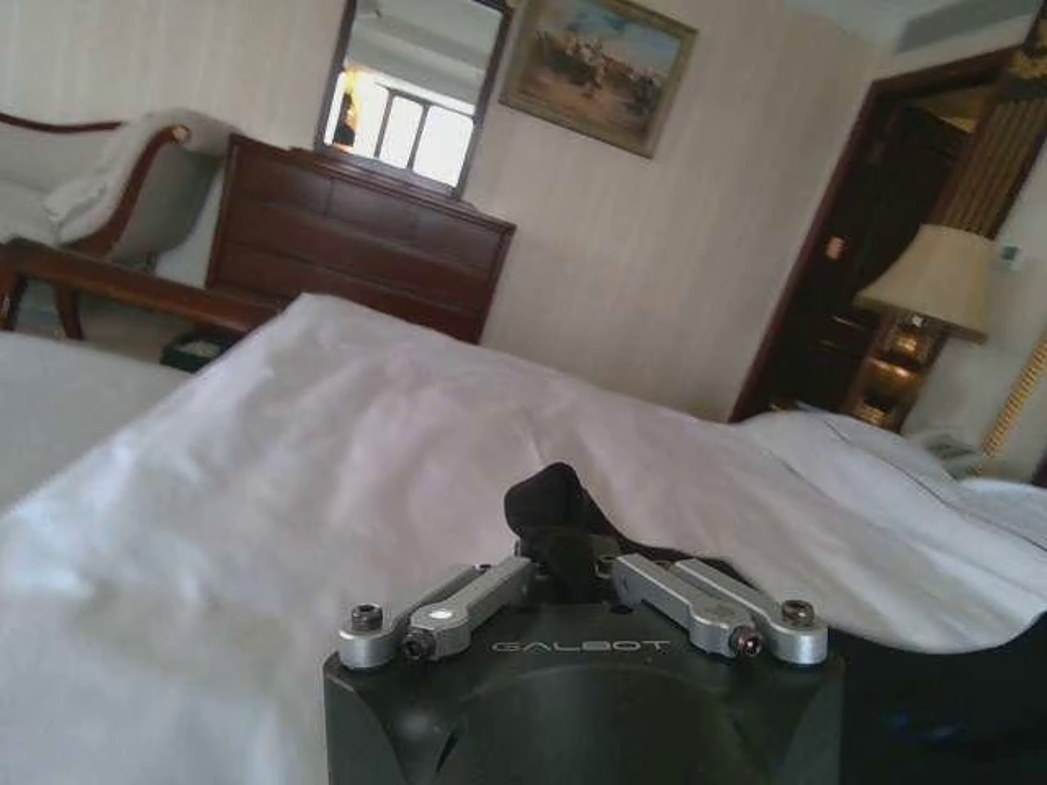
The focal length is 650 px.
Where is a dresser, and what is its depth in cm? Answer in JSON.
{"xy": [311, 221], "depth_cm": 259.9}
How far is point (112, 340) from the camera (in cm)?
244.2
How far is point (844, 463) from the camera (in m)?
1.239
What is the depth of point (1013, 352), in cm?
212.6
